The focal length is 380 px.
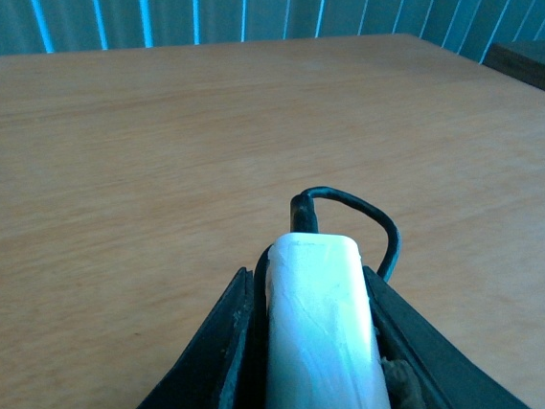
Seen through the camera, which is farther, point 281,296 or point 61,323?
point 61,323

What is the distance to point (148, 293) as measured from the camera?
0.154 meters

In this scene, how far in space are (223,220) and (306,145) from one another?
0.102 metres

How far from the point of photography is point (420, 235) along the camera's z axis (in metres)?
0.200

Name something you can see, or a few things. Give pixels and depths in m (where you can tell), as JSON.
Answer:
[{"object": "thin black cable", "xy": [371, 213]}, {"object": "charger", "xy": [320, 343], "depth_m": 0.069}]

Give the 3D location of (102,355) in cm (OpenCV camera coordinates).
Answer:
(-6.0, 5.4, 13.2)

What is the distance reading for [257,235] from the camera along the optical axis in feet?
0.616

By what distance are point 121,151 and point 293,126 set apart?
0.408 ft

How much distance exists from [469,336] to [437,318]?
0.013 metres

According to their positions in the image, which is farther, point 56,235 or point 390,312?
point 56,235

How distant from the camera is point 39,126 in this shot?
25.6 centimetres

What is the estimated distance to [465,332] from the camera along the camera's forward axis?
155 mm

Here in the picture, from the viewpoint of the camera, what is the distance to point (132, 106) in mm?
293

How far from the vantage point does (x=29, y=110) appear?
273 millimetres

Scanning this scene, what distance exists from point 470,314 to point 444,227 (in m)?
0.057

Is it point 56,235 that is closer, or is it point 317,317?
point 317,317

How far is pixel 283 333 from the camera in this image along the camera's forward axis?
0.071 m

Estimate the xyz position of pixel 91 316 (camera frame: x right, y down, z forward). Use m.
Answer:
(-0.069, 0.043, 0.143)
